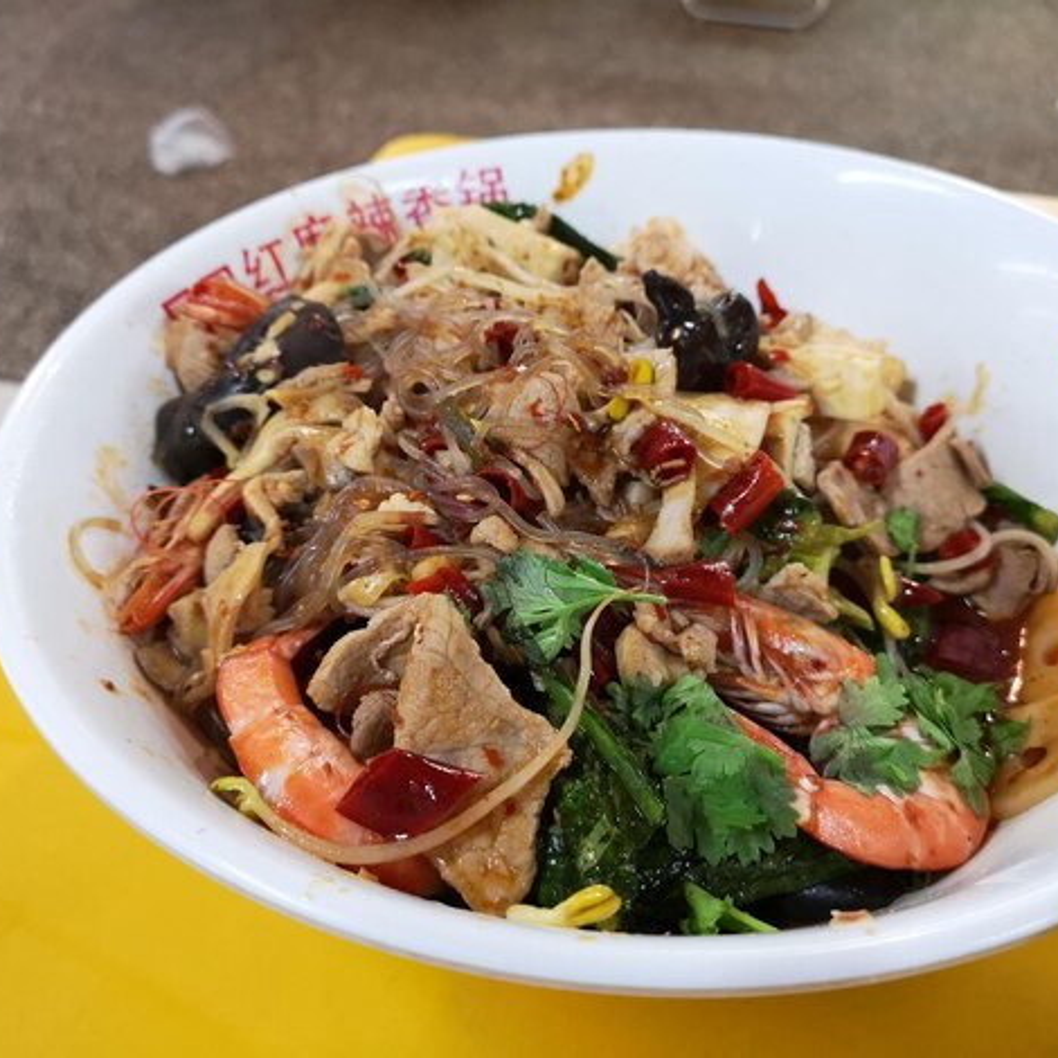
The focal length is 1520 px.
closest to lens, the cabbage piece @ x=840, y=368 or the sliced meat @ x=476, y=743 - The sliced meat
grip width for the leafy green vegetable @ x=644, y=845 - 4 centimeters
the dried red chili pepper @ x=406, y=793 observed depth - 26 centimeters
